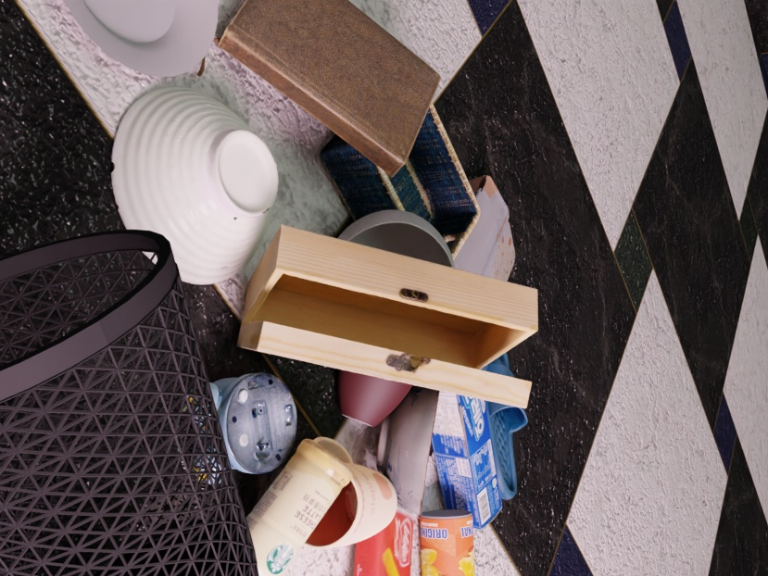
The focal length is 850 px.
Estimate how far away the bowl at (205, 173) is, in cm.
74.1
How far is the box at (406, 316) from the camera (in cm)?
77.8
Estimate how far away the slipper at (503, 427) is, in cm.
111.4
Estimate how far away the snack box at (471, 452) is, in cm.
101.8
